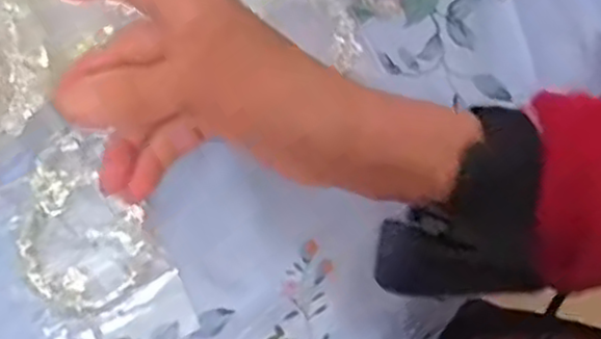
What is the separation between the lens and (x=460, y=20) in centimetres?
39.7

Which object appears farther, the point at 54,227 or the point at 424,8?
the point at 424,8

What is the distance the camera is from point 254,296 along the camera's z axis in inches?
14.05

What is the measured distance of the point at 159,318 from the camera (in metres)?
0.353

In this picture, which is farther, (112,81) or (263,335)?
(263,335)

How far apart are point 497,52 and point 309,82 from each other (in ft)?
0.479

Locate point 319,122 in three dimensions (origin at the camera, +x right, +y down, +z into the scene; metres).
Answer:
(0.007, -0.017, 0.278)

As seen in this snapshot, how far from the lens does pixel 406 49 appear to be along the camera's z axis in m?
0.392

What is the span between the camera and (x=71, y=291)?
0.349 meters

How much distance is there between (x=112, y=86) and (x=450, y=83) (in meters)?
0.174

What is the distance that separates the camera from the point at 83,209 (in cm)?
36.3

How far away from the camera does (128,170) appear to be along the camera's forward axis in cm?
32.5

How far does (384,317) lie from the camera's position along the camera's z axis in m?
0.368

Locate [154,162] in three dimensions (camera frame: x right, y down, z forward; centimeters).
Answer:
(-6.4, -0.3, 33.0)

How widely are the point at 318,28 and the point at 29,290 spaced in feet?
0.615

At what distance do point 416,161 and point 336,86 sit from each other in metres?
0.041

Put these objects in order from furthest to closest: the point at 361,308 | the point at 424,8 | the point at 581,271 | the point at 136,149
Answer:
the point at 424,8 > the point at 361,308 > the point at 136,149 > the point at 581,271

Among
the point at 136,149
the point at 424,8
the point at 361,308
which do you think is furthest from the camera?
the point at 424,8

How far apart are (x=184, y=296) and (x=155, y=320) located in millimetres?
17

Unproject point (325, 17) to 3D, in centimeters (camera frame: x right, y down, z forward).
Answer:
(1.3, -7.7, 38.3)

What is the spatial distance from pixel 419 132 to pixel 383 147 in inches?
0.57

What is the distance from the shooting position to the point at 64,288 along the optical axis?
34.9 centimetres
